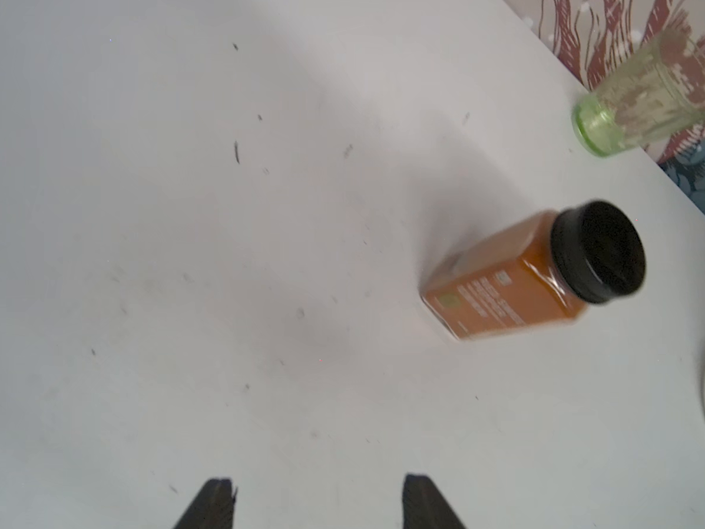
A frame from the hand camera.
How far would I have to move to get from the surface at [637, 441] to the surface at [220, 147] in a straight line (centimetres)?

35.6 cm

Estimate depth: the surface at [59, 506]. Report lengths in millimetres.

Somewhere near 156 mm.

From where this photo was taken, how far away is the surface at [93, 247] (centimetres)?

Its depth is about 18.6 cm.

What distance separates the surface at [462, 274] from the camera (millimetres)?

The depth is 231 mm.

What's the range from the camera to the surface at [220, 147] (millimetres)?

Estimated at 230 mm.

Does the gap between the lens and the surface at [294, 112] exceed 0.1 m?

Yes

